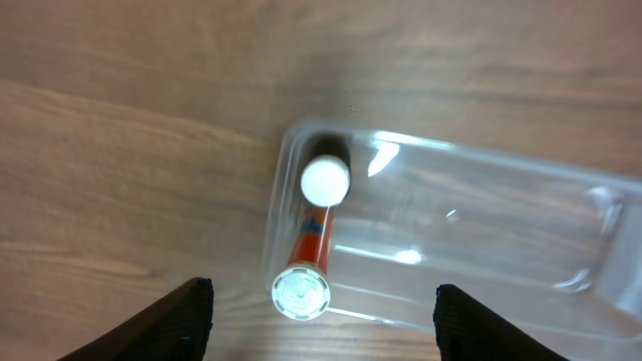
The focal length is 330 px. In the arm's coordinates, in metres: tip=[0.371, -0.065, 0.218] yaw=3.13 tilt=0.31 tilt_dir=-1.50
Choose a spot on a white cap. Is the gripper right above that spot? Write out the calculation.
White cap: pixel (326, 171)
Going straight down, the gripper lands at: (326, 209)
Error right in the image ≈ 0.001 m
Error up in the image ≈ 0.024 m
Image right, in the arm's axes = (cos(yaw), sin(yaw)) = (cos(3.13), sin(3.13)) = (-1.000, 0.012)
Image up, in the arm's axes = (-sin(yaw), cos(yaw)) = (-0.012, -1.000)
Move = error right × image right + error up × image up = 0.001 × (-1.000, 0.012) + 0.024 × (-0.012, -1.000) = (-0.001, -0.024) m
Target = tip + move = (0.371, -0.065) + (-0.001, -0.024) = (0.370, -0.089) m
Distance to move = √((-0.001)² + (-0.024)²) = 0.024 m
Lined up (within 0.02 m)? 0.024 ≥ 0.02, so no
